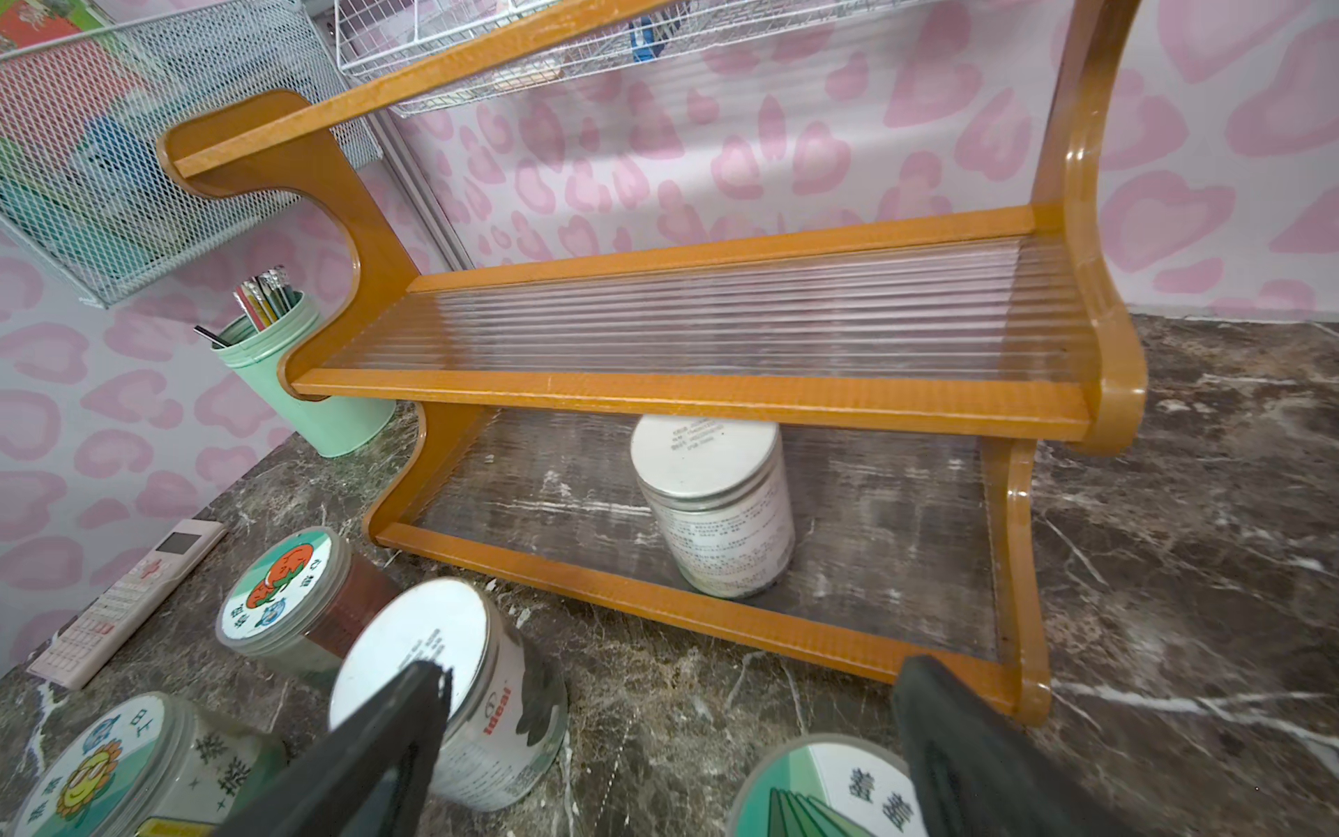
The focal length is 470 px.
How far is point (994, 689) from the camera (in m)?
0.226
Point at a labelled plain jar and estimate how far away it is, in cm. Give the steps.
Pixel: (708, 466)
Edge pixels: (652, 512), (788, 492)
Span in pixels = √((788 − 652)² + (512 − 492)²) = 137 px
Real span ≈ 7.7 cm
Depth = focal length × real span ÷ span in pixels = 470 × 7.7 ÷ 137 = 26.4 cm
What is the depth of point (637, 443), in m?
0.272
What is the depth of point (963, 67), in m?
0.372
